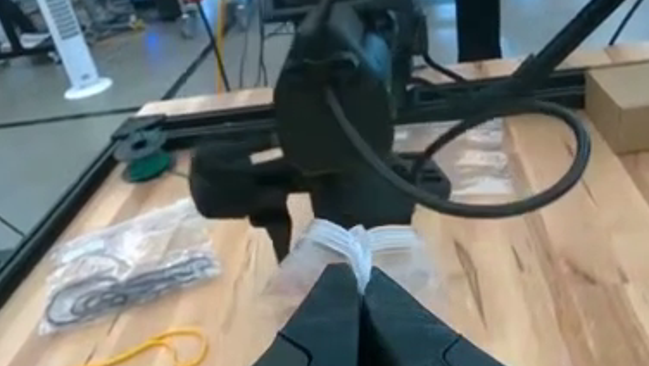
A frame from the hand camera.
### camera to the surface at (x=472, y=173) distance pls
around 22.7 inches

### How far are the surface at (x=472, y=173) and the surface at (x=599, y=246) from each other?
around 6.0 inches

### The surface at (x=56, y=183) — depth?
around 95.2 inches

